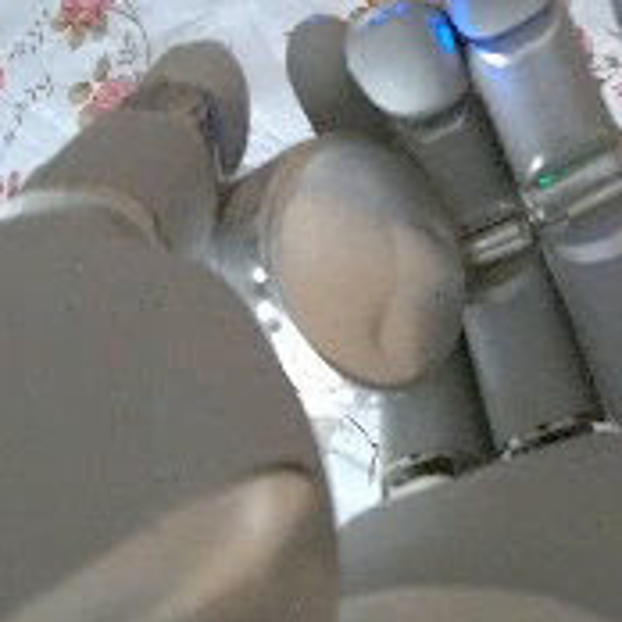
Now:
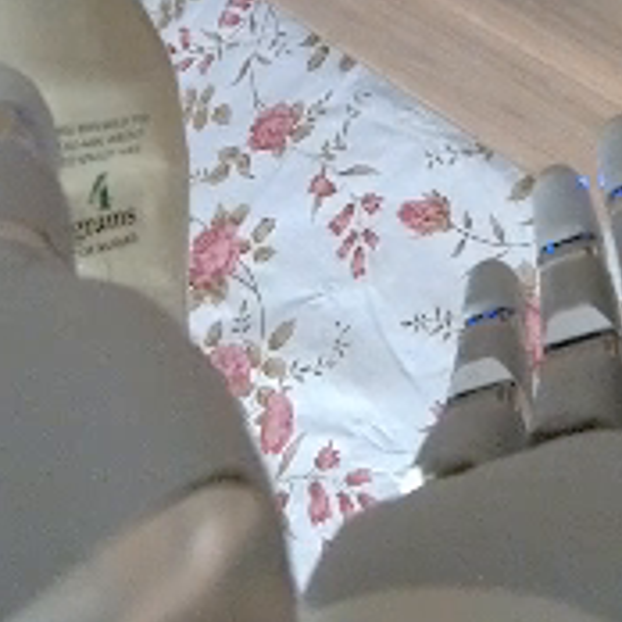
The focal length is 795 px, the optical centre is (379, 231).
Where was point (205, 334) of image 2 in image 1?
[96, 71]
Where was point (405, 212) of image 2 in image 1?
out of view
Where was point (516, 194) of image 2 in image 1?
out of view
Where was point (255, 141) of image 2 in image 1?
out of view
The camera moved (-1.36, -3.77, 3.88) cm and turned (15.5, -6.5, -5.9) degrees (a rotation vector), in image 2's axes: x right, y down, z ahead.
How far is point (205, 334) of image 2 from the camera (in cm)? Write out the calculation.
Same point in image 1: (96, 71)
Lens distortion: small, but non-square pixels can throw off triangulation
Depth: about 66.3 cm
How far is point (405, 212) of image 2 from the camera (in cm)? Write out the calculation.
Same point in image 1: out of view, so can't triangulate
Depth: about 63.3 cm
